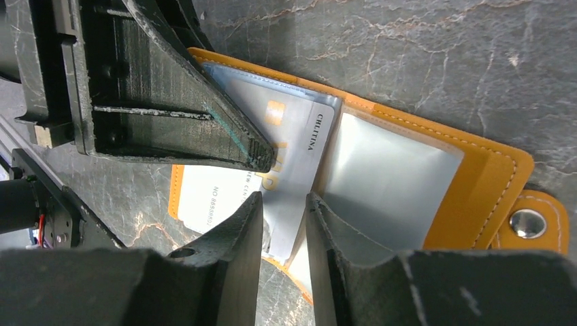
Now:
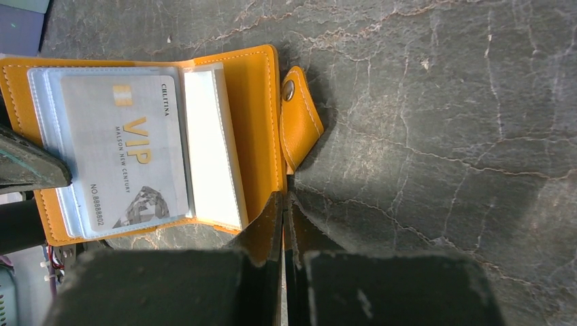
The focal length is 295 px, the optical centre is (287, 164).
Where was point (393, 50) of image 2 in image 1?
[477, 43]
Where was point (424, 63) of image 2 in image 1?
[512, 59]
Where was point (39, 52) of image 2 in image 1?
hidden
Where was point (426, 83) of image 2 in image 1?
[512, 80]
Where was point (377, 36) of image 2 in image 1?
[459, 27]
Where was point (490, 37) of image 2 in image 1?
out of view
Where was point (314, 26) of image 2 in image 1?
[384, 13]
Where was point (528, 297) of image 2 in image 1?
out of view
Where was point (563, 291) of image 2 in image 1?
out of view
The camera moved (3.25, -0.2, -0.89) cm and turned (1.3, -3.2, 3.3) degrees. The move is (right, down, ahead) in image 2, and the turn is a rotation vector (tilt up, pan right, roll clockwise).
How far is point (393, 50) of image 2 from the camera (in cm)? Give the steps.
In image 1: (477, 43)
Lens distortion: small
Corrected for the turn = (477, 43) rotated by (-1.3, 3.2, -3.3) degrees = (492, 35)
Disparity in x = 492 - 393 = 99 px
Pixels from centre = 492 - 287 = 205 px
Depth = (focal length · move right - pixels from centre · move ahead) / disparity = (295 · 3.25 - 205 · (-0.89)) / 99 = (958.75 - (-182.45)) / 99 = 1141.2 / 99 = 11.5 cm
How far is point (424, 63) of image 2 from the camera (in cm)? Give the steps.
In image 1: (512, 59)
Lens distortion: small
Corrected for the turn = (512, 59) rotated by (-1.3, 3.2, -3.3) degrees = (531, 48)
Disparity in x = 531 - 424 = 107 px
Pixels from centre = 531 - 287 = 244 px
Depth = (focal length · move right - pixels from centre · move ahead) / disparity = (295 · 3.25 - 244 · (-0.89)) / 107 = (958.75 - (-217.16)) / 107 = 1175.91 / 107 = 11.0 cm
